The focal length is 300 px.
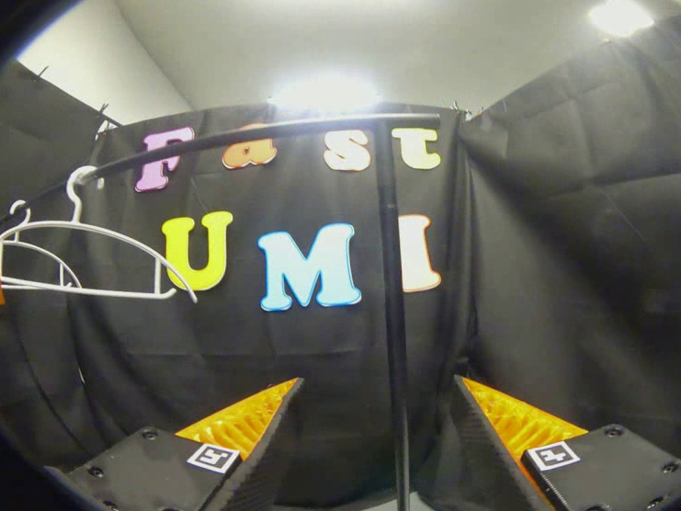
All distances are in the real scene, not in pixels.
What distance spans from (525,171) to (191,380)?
1.31 meters

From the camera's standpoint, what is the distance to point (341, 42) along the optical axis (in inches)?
69.80

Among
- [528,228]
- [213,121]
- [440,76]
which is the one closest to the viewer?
[528,228]

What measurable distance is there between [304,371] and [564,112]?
3.953 ft

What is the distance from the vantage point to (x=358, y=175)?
1036 mm

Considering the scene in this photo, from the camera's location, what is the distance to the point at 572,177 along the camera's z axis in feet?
1.79

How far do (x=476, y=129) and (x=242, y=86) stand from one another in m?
2.26

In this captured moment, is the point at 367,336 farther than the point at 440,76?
No

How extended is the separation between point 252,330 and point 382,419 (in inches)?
21.51

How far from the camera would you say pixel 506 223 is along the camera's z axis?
2.579 ft

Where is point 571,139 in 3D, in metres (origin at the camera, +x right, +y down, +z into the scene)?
(0.603, -0.365, 0.547)

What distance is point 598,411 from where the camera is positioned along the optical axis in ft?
1.20

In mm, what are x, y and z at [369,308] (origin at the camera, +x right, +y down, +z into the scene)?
(91, 191, 918)

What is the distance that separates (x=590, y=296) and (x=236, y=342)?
3.303 ft

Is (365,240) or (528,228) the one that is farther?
(365,240)

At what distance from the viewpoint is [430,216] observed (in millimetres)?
981

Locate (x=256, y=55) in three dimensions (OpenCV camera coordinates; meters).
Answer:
(-0.781, -1.887, 1.852)

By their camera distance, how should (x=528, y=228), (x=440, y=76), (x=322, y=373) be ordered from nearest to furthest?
(x=528, y=228) < (x=322, y=373) < (x=440, y=76)

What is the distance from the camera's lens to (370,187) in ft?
3.35

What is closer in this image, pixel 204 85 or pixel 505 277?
pixel 505 277

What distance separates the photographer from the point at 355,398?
0.85 m

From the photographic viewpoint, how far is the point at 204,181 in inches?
40.56

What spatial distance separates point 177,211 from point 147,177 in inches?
11.32
